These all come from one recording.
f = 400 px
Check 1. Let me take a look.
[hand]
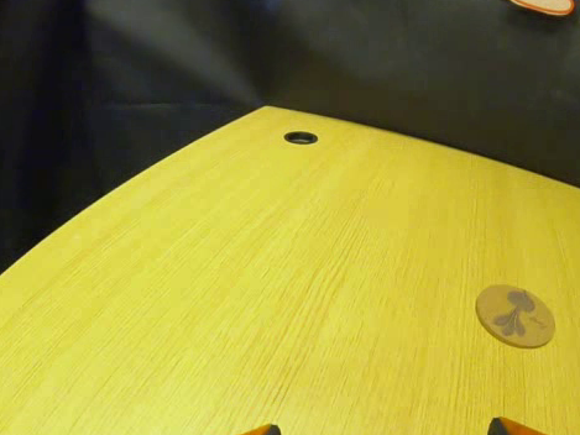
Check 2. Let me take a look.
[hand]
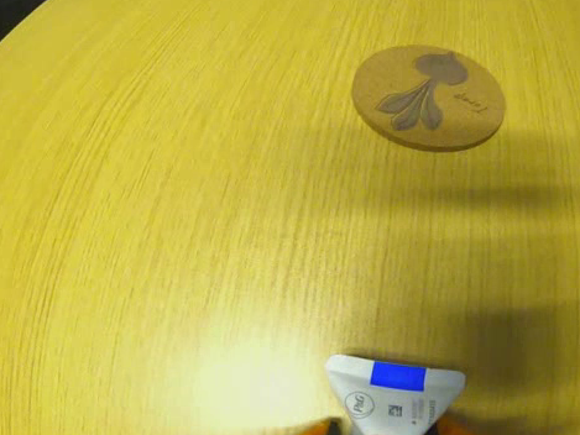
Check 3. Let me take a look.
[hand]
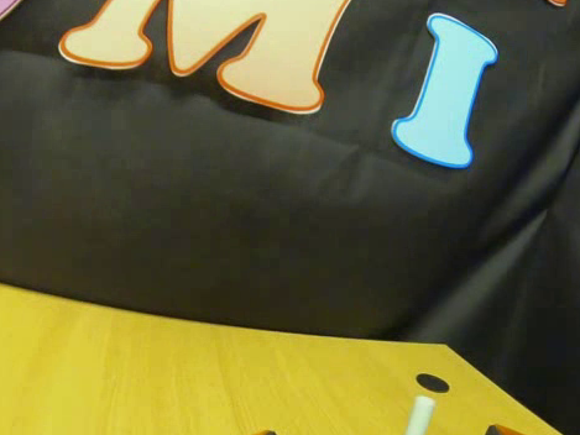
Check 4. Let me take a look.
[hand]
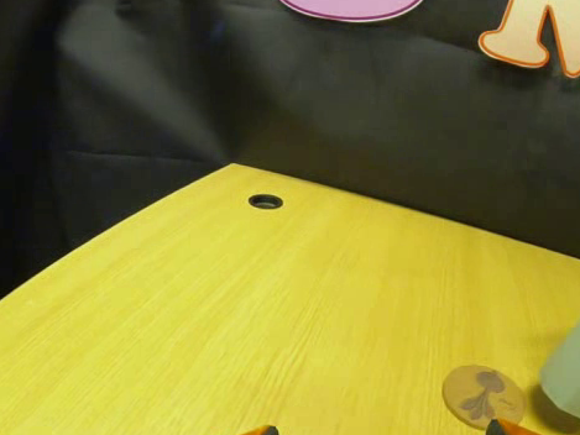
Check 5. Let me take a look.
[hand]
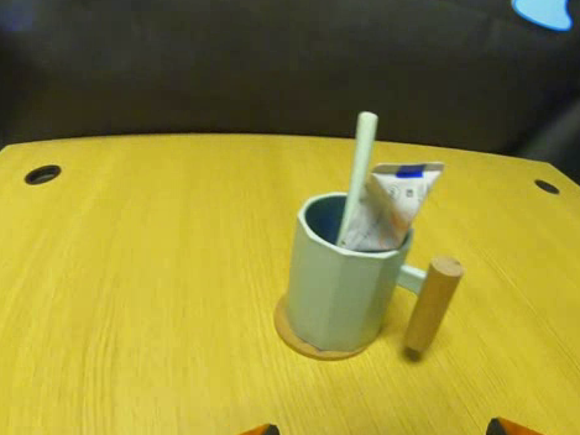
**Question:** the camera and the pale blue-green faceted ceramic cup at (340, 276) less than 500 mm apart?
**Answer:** Yep.

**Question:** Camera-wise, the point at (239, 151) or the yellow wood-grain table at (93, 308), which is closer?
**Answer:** Pretty sure it's the yellow wood-grain table at (93, 308).

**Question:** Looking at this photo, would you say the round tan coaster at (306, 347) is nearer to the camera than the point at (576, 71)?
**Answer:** Yep.

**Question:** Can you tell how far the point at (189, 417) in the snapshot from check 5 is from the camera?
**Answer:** Roughly 226 mm.

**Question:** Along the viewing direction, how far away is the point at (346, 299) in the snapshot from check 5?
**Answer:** The point at (346, 299) in the snapshot from check 5 sits about 253 mm away.

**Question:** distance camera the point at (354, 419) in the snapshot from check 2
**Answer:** The point at (354, 419) in the snapshot from check 2 sits about 111 mm away.

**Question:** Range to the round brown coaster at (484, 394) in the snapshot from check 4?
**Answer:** Its depth is about 288 mm.

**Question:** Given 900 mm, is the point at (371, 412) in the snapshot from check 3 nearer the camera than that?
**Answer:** Yep.

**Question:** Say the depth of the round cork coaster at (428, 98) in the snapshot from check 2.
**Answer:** It's 187 mm away.

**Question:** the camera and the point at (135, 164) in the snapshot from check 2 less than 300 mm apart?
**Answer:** Yep.

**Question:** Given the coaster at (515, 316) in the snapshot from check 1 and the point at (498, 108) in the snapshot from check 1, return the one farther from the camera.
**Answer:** Probably the point at (498, 108) in the snapshot from check 1.

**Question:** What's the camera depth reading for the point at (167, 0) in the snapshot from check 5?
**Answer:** It's 464 mm away.

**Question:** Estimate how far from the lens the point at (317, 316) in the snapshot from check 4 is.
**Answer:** I'd say 382 mm.

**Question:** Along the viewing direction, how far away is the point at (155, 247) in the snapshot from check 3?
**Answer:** Close to 495 mm.

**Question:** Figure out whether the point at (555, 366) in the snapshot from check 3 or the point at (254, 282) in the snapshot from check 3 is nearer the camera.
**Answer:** The point at (254, 282) in the snapshot from check 3 sits closer.

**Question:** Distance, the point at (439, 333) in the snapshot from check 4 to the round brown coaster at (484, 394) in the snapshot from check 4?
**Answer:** My estimate is 96 mm.

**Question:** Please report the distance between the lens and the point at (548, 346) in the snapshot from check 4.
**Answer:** About 356 mm from the camera.

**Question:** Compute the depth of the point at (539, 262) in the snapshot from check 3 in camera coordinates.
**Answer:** It's 753 mm away.

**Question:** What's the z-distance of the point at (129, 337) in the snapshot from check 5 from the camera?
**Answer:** 278 mm, roughly.

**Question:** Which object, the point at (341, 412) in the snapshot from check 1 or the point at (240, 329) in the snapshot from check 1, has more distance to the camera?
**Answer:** The point at (240, 329) in the snapshot from check 1 is further.

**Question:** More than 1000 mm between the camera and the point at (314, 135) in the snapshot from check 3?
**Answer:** Nope.

